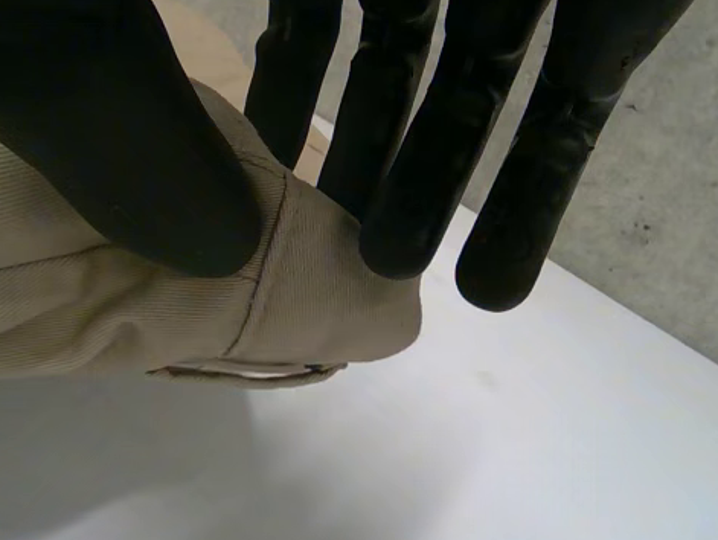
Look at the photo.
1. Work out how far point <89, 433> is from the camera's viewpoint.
The depth is 192 millimeters.
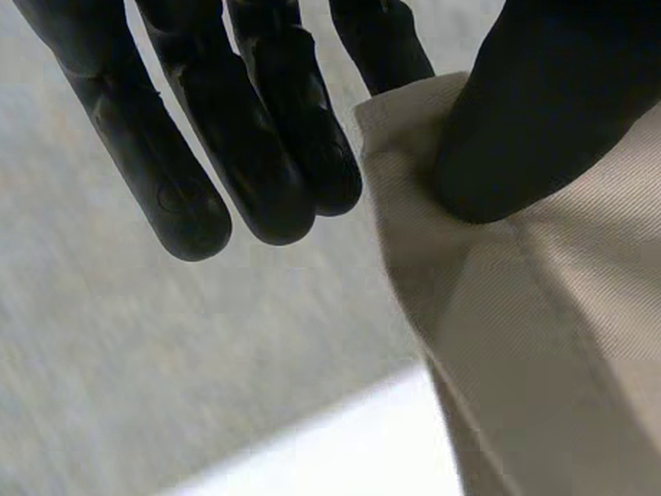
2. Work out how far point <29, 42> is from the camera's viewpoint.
The depth is 639 millimeters.
